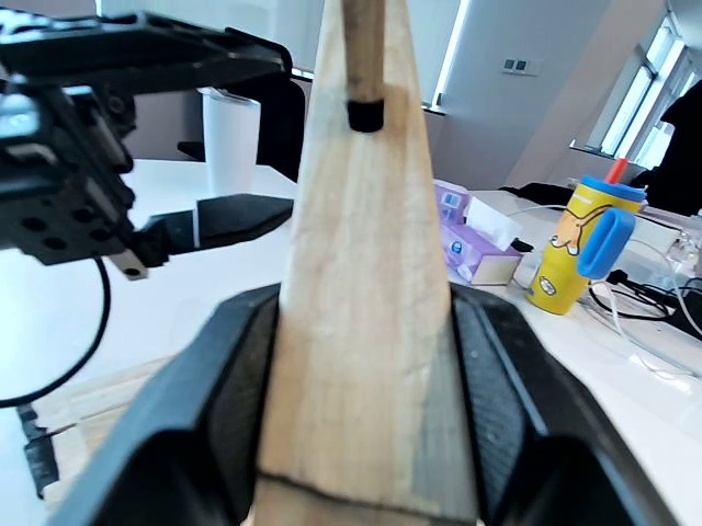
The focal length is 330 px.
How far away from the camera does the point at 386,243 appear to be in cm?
8.8

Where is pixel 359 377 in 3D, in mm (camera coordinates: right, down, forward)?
(1, 22, 74)

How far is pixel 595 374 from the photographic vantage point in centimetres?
41.6

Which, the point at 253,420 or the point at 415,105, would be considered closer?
the point at 253,420

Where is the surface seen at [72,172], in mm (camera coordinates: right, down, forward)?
(-90, -34, 105)

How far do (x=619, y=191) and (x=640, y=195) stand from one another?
31 millimetres

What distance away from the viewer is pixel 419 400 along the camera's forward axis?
7.0cm

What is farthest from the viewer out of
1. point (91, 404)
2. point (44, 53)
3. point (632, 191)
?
point (632, 191)

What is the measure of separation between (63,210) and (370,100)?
0.339 ft

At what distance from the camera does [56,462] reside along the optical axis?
0.201 m

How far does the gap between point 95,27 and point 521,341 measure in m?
0.150

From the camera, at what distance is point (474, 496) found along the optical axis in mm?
64

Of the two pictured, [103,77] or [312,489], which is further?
[103,77]

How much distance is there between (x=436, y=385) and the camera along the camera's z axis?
7.1 cm

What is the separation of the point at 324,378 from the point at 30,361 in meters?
0.308

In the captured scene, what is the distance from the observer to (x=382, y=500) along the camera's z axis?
0.064 m

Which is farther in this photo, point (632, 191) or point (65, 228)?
point (632, 191)

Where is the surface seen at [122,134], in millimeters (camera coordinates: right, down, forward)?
(-100, -62, 142)

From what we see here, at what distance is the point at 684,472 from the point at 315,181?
0.437m

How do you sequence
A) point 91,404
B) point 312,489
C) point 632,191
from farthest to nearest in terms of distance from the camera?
point 632,191
point 91,404
point 312,489

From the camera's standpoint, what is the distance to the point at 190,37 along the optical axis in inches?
4.40

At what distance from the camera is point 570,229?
1.605ft

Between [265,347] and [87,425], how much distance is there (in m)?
0.232
